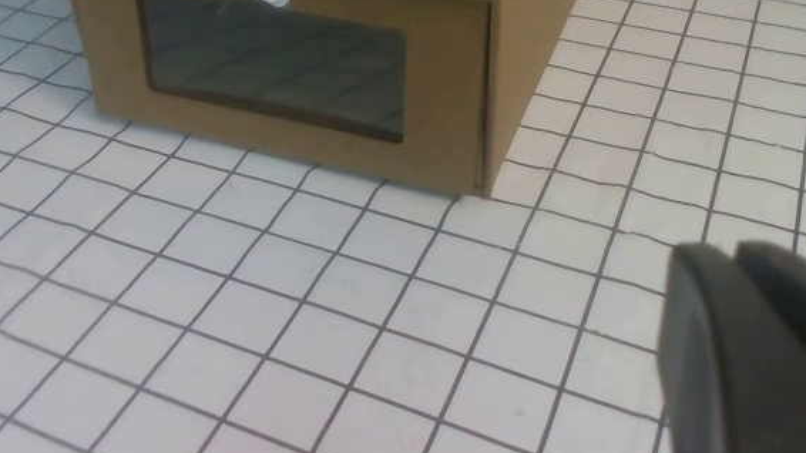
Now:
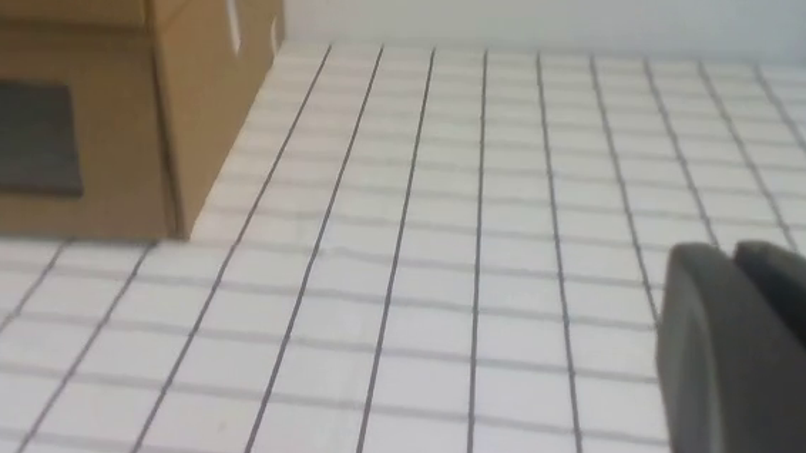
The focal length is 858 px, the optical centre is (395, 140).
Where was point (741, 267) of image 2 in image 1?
on the gripper
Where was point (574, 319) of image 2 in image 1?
out of view
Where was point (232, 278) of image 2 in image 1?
[531, 246]
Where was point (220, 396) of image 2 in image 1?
[517, 377]
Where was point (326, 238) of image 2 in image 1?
[627, 214]
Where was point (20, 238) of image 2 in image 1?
[341, 171]
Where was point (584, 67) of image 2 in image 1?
out of view
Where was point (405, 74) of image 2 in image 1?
[726, 16]
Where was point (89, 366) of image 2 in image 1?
[399, 321]
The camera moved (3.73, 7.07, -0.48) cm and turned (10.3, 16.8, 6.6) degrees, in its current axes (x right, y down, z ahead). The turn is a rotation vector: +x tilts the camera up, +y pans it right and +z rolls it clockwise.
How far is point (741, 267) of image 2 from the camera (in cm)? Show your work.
Same point in image 1: it moves with the camera, so can't triangulate
Depth by eye ≈ 10.3 cm
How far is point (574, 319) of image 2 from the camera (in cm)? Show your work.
Same point in image 1: out of view, so can't triangulate
Depth by eye ≈ 46.1 cm
